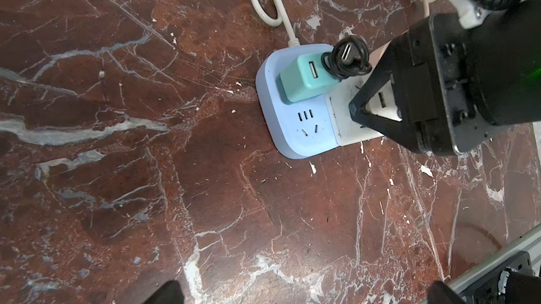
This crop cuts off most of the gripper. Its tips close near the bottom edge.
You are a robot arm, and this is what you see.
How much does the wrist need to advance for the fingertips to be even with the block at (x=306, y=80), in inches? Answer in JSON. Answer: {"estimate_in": 5.5}
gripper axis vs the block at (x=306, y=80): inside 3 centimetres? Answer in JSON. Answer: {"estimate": false}
